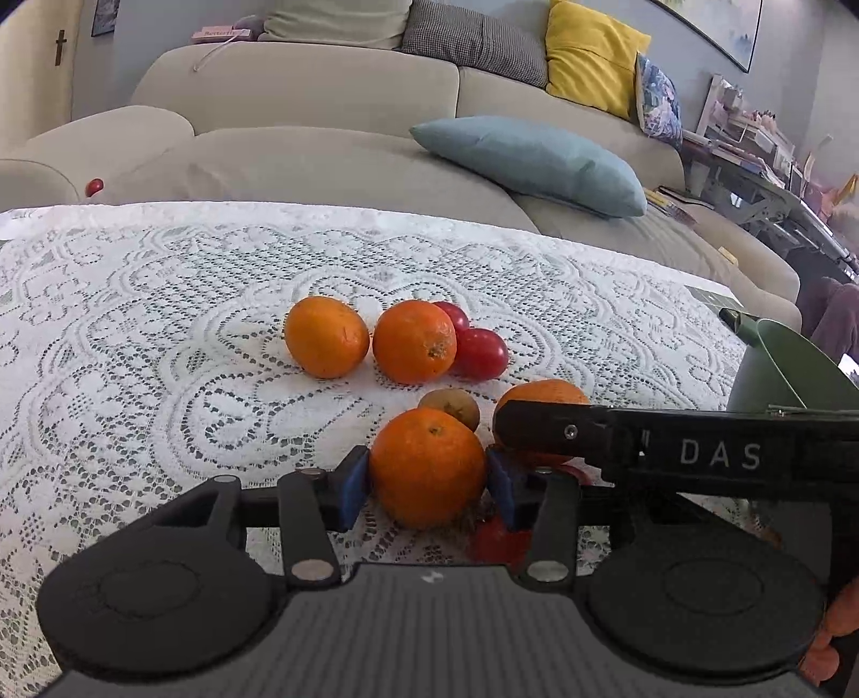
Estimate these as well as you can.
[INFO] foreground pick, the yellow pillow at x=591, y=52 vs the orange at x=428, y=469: The orange
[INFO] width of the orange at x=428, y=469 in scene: 4.0 centimeters
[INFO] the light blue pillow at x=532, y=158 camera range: 62.6 centimeters
